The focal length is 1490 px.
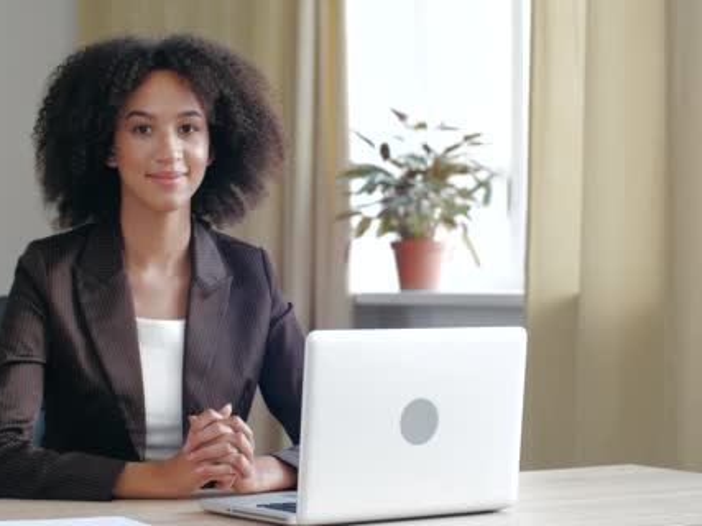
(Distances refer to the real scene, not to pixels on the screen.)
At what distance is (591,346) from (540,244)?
297 millimetres

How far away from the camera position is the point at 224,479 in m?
1.92

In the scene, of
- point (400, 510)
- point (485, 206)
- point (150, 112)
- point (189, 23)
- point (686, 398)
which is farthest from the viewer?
point (189, 23)

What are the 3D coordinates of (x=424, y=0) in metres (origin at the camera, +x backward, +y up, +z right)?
(-4.19, 0.74, 0.21)

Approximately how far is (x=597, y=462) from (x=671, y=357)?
12.6 inches

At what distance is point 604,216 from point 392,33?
1.34 m

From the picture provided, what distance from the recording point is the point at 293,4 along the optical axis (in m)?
4.17

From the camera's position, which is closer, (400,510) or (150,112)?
(400,510)

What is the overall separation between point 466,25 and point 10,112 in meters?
1.74

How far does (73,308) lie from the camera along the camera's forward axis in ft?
7.12

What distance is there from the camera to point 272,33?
13.8ft

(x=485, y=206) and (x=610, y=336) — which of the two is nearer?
(x=610, y=336)

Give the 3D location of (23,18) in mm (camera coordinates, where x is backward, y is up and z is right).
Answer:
(-5059, 833, -1116)

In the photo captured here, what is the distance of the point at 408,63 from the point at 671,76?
1388 millimetres

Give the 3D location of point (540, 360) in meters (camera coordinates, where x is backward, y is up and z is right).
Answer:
(-3.30, -0.22, 0.42)

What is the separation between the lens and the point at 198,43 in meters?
2.36

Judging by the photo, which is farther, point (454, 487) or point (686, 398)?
point (686, 398)

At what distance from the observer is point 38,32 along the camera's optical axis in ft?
16.7

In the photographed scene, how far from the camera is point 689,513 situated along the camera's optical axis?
1.78m

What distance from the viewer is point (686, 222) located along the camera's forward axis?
2.89 m

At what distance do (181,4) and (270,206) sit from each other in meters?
0.83

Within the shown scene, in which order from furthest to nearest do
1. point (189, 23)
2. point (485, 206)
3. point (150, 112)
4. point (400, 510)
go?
point (189, 23)
point (485, 206)
point (150, 112)
point (400, 510)

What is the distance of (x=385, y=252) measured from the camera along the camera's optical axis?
4.27m
